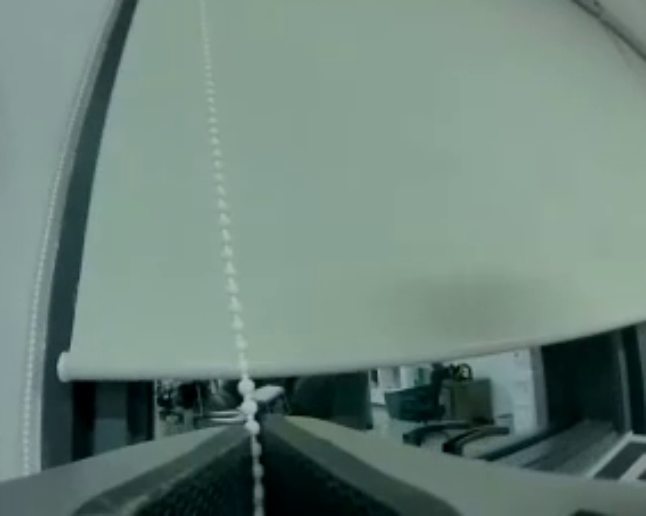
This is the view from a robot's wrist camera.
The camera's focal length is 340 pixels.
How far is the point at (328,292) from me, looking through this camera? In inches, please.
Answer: 11.4
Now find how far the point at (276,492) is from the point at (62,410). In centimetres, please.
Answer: 23.3
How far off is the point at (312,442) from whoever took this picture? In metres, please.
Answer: 0.087
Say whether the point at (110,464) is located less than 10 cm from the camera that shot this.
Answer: Yes.
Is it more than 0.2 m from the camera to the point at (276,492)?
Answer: No.
